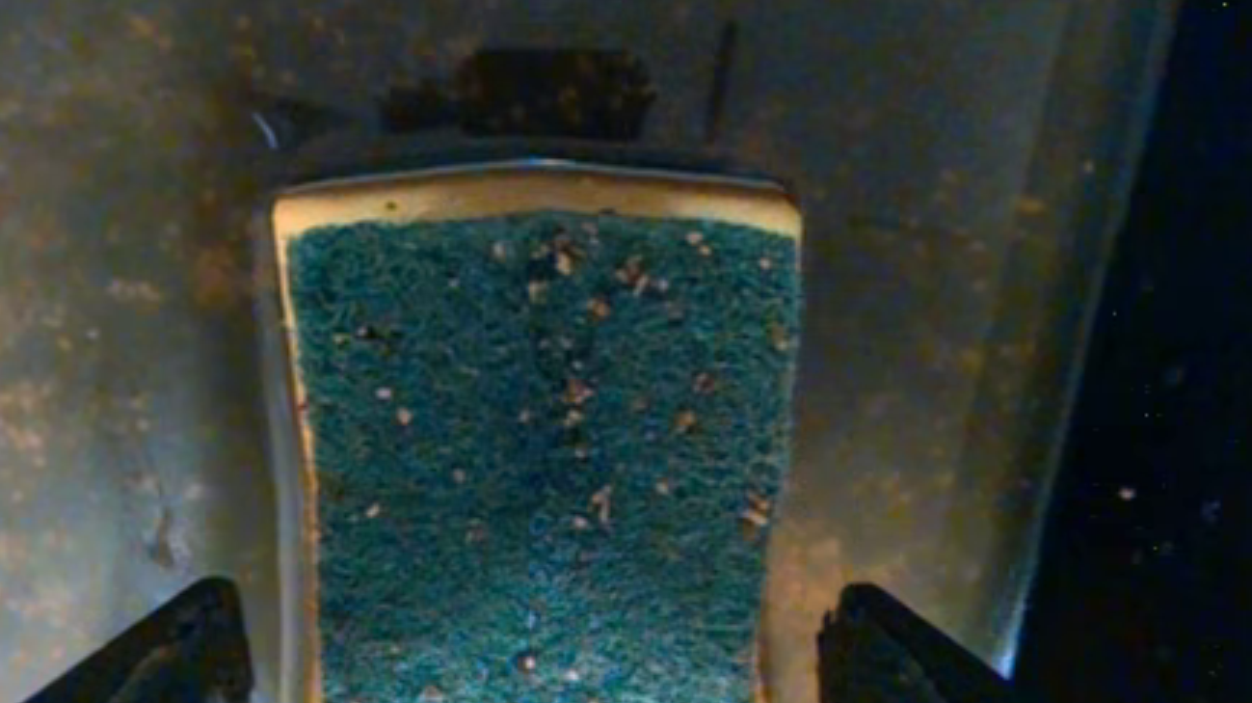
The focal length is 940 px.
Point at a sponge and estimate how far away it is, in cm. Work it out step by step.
Location: (545, 345)
Endpoints: (310, 500), (773, 500)
Span in the image = 773 − 310 = 463 px
Actual span ≈ 4.3 cm
Depth = focal length × actual span ÷ span in the image = 940 × 4.3 ÷ 463 = 8.7 cm
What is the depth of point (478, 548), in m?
0.088
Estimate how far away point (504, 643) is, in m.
0.089
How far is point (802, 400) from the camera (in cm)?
11.7
